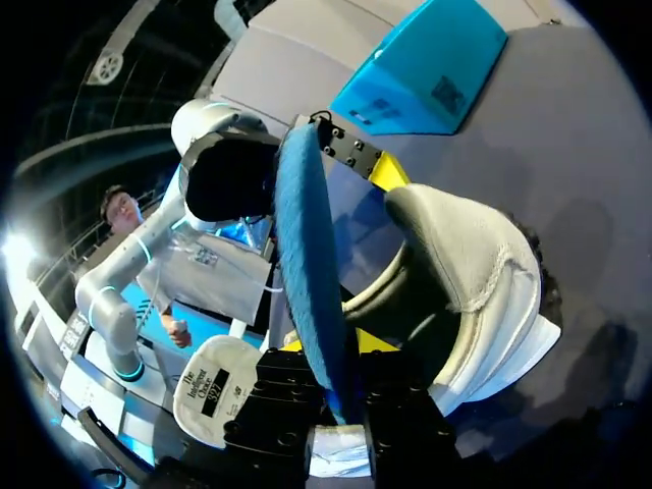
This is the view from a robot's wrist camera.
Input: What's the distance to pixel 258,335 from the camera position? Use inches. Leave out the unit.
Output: 96.1
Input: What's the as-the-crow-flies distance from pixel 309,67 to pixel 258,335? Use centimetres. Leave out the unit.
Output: 289.2
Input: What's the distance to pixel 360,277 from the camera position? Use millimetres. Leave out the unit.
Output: 301
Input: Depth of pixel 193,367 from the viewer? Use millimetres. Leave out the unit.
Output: 98
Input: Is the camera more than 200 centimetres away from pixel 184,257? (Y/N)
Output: N
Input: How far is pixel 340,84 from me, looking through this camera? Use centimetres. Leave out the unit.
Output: 128.6
